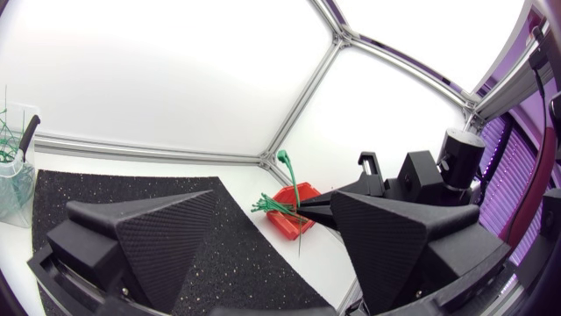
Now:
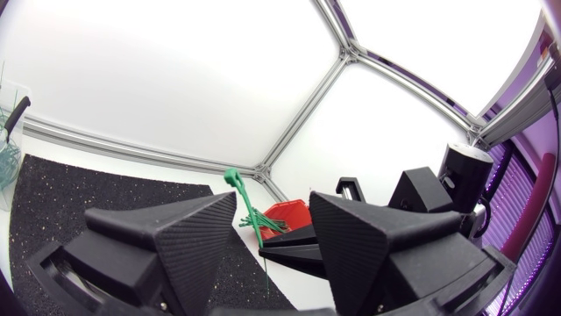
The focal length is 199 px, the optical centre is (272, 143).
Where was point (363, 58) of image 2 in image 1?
[356, 42]
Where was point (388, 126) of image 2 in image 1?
[385, 107]
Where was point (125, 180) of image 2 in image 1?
[140, 180]
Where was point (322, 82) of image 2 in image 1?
[318, 68]
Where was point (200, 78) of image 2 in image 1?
[201, 76]
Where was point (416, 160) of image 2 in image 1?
[414, 137]
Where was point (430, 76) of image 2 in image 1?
[423, 57]
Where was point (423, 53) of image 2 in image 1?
[414, 35]
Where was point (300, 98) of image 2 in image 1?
[298, 85]
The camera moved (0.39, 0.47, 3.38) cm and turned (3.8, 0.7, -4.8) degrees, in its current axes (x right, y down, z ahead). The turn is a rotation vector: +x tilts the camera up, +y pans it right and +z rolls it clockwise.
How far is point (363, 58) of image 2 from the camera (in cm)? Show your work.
In image 1: (356, 42)
Lens distortion: too large to triangulate
Estimated depth ~ 78.9 cm
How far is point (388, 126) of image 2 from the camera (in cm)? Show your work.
In image 1: (385, 107)
Lens distortion: too large to triangulate
Estimated depth ~ 70.1 cm
